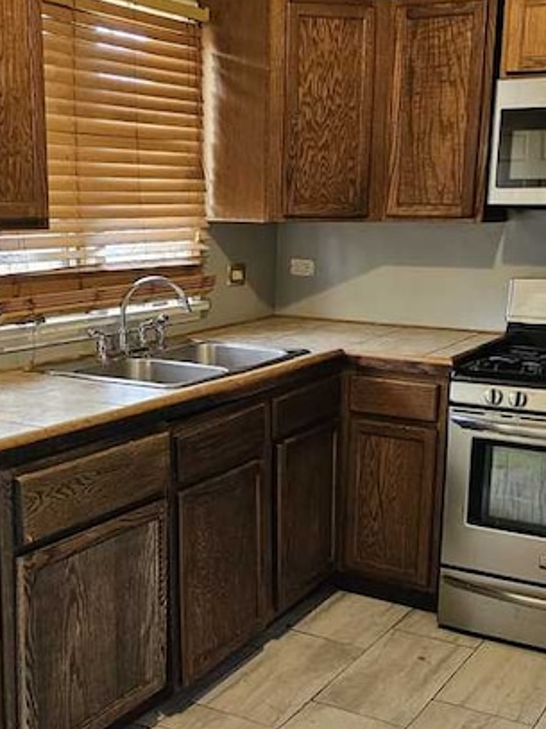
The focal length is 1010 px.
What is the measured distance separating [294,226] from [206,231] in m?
0.52

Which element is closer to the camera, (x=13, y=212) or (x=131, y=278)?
(x=13, y=212)

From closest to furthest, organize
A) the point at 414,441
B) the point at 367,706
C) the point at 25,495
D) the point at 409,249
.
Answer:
the point at 25,495
the point at 367,706
the point at 414,441
the point at 409,249

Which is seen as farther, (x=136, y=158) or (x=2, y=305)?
(x=136, y=158)

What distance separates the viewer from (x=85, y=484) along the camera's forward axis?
236 cm

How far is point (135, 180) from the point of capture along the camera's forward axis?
137 inches

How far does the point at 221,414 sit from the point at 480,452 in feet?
3.03

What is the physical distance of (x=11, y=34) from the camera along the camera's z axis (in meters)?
2.50

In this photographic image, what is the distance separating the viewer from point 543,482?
318 centimetres

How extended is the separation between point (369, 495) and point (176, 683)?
3.57 feet

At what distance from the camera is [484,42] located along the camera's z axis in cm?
352

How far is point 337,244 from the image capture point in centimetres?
419

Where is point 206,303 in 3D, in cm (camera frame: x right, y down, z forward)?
(-26, -23, 389)

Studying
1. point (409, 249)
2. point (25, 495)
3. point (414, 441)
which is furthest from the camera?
point (409, 249)

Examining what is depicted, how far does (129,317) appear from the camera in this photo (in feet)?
11.3

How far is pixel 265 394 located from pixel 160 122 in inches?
44.3

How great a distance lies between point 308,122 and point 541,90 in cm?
80

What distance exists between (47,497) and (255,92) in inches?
76.5

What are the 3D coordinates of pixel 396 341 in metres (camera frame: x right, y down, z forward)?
(0.45, -0.08, 3.70)

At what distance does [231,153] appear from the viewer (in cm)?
374

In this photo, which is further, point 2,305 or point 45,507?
point 2,305

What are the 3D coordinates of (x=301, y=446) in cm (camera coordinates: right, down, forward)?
(9, 27, 331)

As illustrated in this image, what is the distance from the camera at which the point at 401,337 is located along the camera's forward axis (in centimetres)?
378
